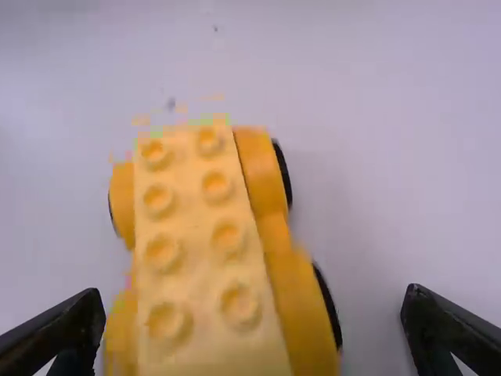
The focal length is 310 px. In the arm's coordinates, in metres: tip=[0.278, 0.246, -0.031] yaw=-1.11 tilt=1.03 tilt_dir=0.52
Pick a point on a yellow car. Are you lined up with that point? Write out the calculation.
Yellow car: pixel (219, 243)
Spot straight below the gripper: (253, 304)
Offset right in the image ≈ -0.006 m
Offset up in the image ≈ 0.008 m
Image right, in the arm's axes = (cos(yaw), sin(yaw)) = (cos(-1.11), sin(-1.11)) = (0.445, -0.896)
Image up, in the arm's axes = (-sin(yaw), cos(yaw)) = (0.896, 0.445)
Move = offset right × image right + offset up × image up = -0.006 × (0.445, -0.896) + 0.008 × (0.896, 0.445) = (0.004, 0.009) m
Target = tip + move = (0.278, 0.246) + (0.004, 0.009) = (0.282, 0.255) m
Length of the move = √(0.004² + 0.009²) = 0.010 m
Lined up (within 0.02 m)? 0.010 < 0.02, so yes
